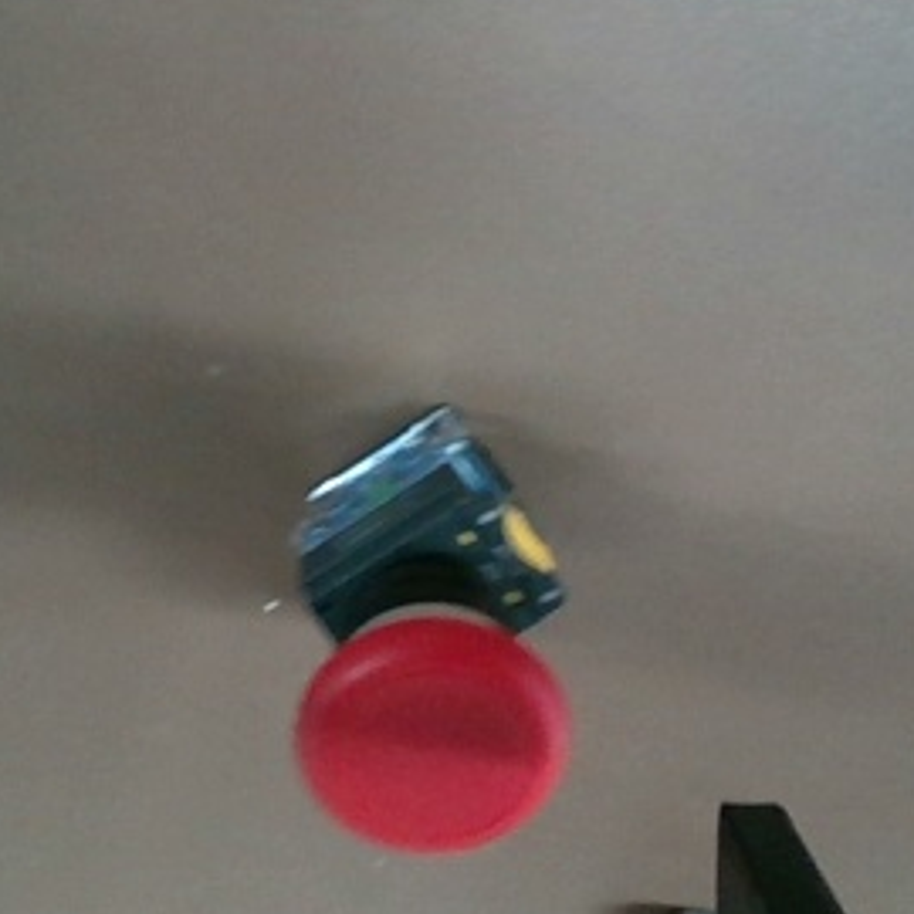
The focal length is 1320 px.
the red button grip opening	1.5 inches
